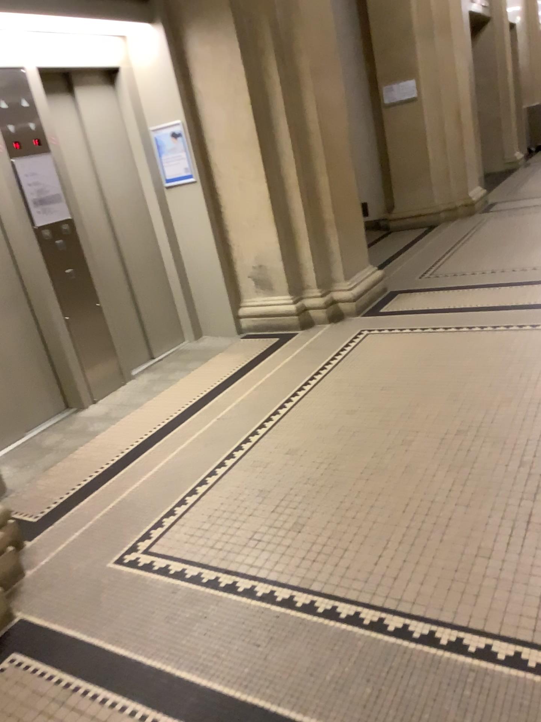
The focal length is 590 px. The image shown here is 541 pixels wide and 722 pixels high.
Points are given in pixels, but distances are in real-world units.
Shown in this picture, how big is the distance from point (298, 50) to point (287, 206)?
1.11 m

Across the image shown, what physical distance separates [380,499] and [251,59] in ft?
11.0

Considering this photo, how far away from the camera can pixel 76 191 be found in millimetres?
4223

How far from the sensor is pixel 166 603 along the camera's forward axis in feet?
6.86

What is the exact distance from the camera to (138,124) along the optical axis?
4625mm

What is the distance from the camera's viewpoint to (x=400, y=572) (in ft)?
6.49

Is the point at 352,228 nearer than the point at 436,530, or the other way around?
the point at 436,530

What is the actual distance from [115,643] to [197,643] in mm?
290

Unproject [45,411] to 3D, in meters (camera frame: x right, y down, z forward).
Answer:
(-1.51, 0.40, 4.01)

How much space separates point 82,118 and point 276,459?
2.97 m

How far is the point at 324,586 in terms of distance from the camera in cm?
199

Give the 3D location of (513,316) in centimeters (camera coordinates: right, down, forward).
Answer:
(165, -25, 403)

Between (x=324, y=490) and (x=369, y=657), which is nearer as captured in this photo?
(x=369, y=657)

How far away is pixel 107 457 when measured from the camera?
130 inches

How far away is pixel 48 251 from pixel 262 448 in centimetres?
201

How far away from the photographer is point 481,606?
1.77 m

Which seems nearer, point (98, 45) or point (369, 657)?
point (369, 657)

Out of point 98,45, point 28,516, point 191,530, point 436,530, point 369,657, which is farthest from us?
point 98,45

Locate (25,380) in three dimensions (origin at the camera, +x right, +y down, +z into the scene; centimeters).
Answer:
(-161, 18, 391)

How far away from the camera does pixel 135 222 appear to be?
4.75 m

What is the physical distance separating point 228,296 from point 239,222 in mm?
611

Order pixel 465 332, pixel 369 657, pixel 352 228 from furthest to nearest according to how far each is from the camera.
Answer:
pixel 352 228, pixel 465 332, pixel 369 657

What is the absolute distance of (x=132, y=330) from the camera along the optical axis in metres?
4.73
